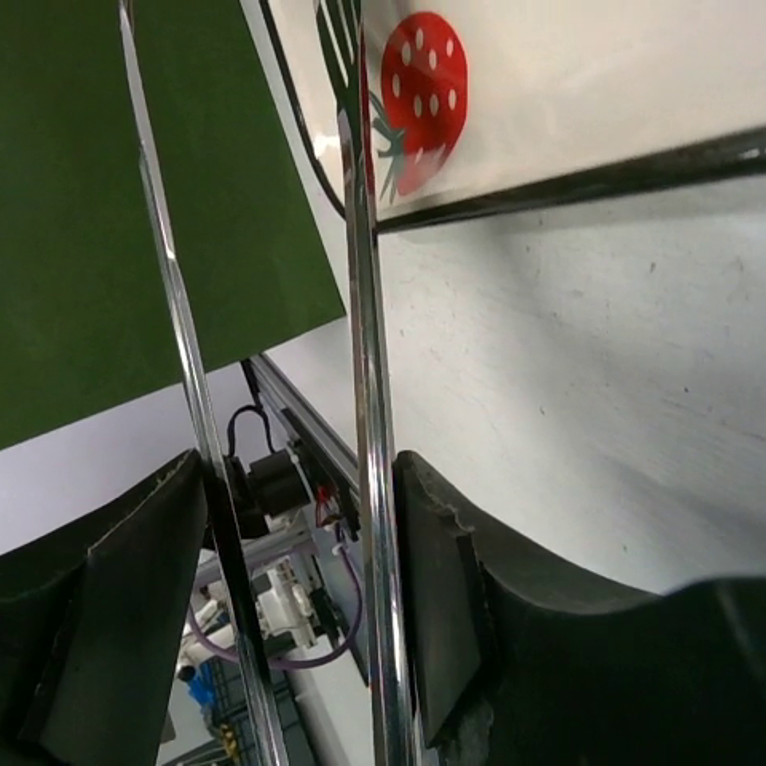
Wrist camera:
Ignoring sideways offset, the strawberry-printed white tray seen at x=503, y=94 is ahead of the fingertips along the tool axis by 5.8 centimetres.
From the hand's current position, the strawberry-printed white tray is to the right.
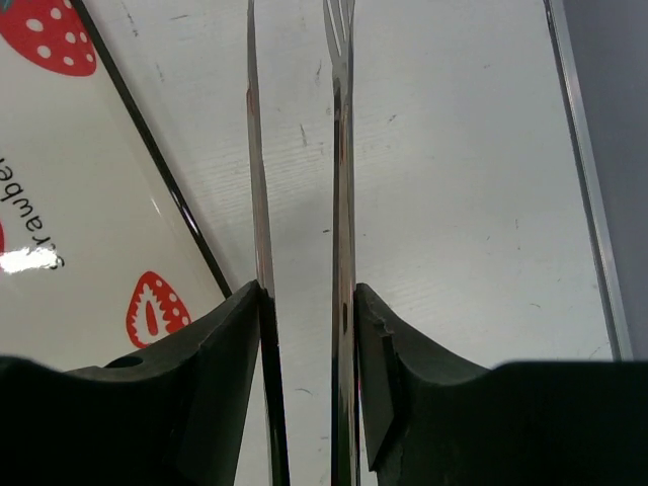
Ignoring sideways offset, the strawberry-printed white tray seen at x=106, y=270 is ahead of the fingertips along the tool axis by 8.1 centimetres.
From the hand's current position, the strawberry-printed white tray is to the left.
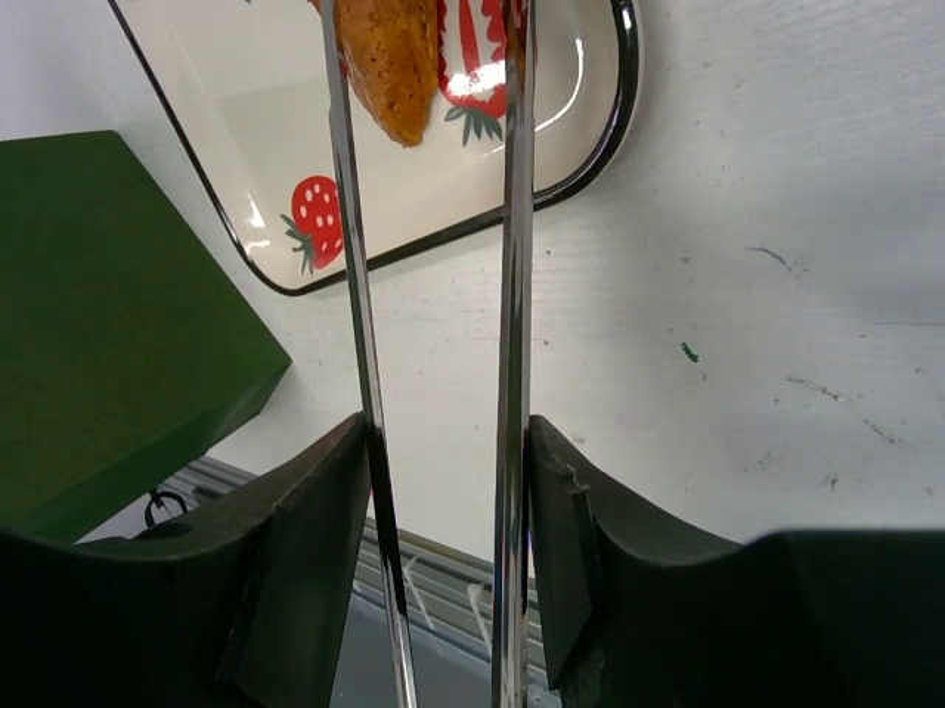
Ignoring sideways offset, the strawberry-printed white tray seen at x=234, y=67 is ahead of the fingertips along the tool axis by 21.1 centimetres.
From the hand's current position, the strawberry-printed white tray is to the left.
